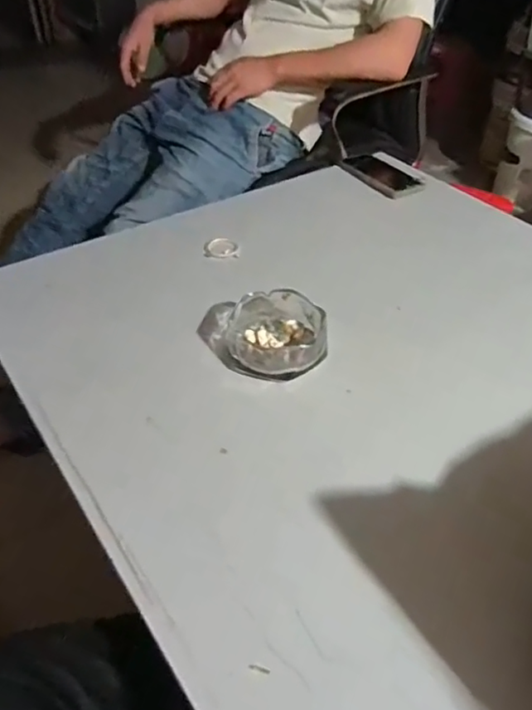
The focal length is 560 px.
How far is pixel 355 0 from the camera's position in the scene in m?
1.178

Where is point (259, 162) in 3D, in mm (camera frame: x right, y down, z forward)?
(-13, -415, 1190)

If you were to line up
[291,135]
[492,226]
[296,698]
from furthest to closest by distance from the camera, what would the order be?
1. [291,135]
2. [492,226]
3. [296,698]

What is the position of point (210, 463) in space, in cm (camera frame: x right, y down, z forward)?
(-5.4, 10.5, 55.2)

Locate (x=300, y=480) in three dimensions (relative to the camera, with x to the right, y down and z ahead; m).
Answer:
(0.033, 0.119, 0.534)

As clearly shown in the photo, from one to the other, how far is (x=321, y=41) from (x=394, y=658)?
48.58 inches

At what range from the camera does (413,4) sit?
111.4cm

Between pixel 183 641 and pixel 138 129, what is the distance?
114.6 cm

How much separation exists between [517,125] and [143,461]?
2.086 meters

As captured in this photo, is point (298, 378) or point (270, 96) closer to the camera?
point (298, 378)

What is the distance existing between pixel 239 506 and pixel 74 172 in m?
1.078

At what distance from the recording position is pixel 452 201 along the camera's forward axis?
958mm

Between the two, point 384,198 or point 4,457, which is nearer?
point 384,198

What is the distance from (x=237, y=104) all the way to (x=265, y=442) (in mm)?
893

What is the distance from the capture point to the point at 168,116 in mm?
1232

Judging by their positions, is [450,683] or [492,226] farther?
[492,226]

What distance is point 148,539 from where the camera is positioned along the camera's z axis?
494 millimetres

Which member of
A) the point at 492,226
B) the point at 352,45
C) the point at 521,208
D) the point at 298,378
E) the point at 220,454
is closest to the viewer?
the point at 220,454

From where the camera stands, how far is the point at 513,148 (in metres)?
2.136

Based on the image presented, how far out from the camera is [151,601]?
17.72 inches

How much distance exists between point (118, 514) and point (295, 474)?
6.51 inches

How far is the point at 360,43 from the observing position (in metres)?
1.136

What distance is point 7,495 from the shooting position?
1172mm
